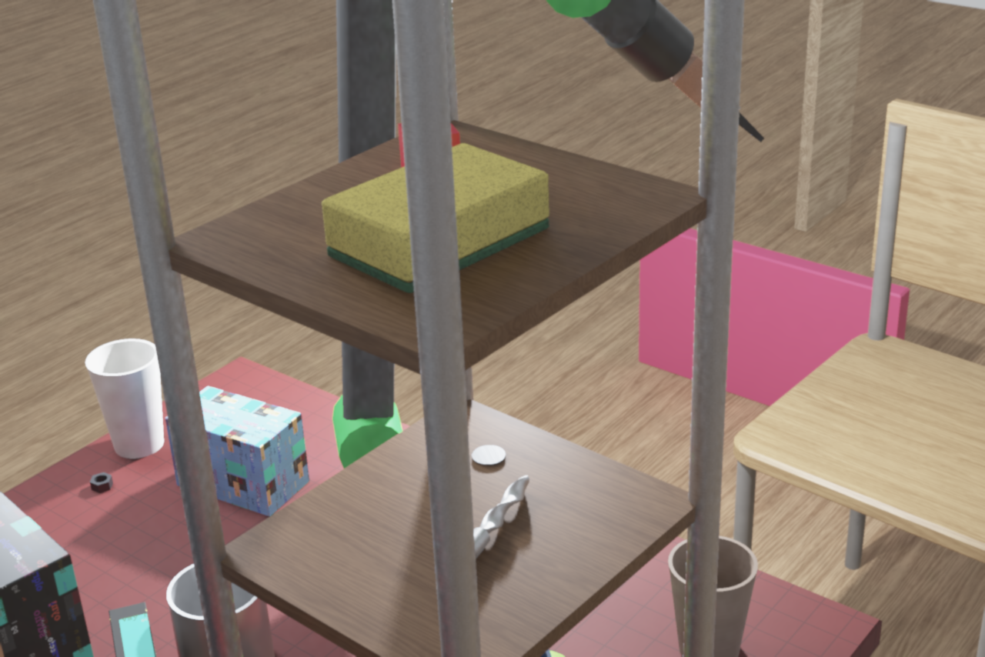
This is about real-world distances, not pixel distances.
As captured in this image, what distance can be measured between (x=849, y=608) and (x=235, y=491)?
0.582 metres

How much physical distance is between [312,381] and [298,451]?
174.0 cm

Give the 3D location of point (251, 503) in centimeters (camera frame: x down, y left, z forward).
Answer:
(16.8, 23.2, 138.8)

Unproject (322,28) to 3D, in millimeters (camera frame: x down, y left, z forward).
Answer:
(-1108, 628, 5319)

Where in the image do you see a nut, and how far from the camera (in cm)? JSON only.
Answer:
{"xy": [101, 482], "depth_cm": 142.7}

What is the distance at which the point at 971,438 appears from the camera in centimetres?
203.5

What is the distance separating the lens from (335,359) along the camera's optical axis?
320.7 cm

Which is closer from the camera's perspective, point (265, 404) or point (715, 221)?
point (715, 221)

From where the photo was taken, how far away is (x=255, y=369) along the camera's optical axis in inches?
64.04

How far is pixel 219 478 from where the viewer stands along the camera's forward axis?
139.5 centimetres

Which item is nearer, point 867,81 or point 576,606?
point 576,606

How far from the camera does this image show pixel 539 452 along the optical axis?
1.037 meters

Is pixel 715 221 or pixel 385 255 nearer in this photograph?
pixel 385 255

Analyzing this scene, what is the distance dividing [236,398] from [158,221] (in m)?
0.618

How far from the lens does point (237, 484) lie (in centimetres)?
138.6

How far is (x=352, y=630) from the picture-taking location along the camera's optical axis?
0.879 meters

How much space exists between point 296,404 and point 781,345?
1.542 metres

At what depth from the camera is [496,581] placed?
2.999 ft

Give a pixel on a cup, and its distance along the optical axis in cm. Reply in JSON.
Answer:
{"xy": [128, 395], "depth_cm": 143.5}
